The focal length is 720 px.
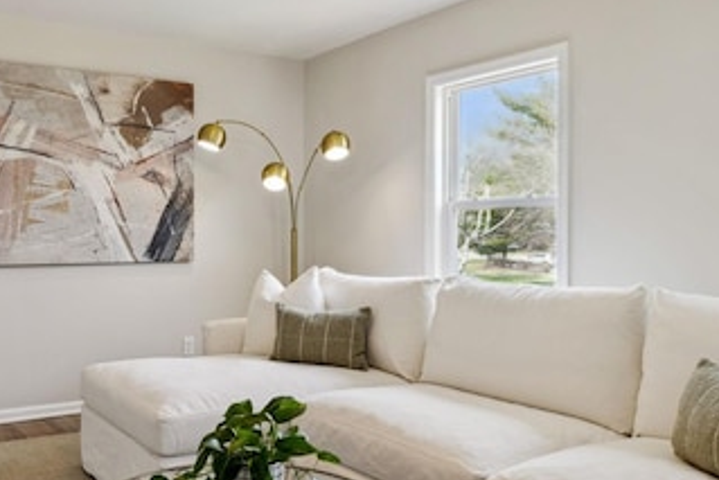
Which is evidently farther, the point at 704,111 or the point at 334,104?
the point at 334,104

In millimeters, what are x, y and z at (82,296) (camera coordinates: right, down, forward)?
(-1691, 345, 4175)

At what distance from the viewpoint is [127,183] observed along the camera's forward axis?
14.1ft

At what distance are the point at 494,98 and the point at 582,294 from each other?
5.05 feet

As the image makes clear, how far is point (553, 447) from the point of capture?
237 cm

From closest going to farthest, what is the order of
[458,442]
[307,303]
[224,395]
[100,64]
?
[458,442] < [224,395] < [307,303] < [100,64]

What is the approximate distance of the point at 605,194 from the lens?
3.48m

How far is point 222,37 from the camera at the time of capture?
4554 millimetres

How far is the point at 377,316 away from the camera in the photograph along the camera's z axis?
3.41m

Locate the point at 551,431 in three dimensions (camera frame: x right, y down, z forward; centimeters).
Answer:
(59, 61, 247)

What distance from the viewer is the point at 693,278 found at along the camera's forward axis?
3.19m

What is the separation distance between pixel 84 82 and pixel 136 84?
0.34m

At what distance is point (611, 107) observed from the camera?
11.3 feet

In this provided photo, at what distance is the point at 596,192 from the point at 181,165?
2450mm

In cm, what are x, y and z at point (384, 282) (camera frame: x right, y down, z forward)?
(10, 20, 350)

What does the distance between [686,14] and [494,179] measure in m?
1.18

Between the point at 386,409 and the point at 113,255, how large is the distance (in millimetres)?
2393

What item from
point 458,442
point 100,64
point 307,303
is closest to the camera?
point 458,442

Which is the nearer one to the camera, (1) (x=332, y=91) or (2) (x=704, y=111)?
(2) (x=704, y=111)

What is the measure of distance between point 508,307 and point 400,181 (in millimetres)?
1654

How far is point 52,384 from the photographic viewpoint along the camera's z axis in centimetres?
407

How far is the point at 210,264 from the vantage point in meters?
4.77

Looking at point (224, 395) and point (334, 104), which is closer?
point (224, 395)
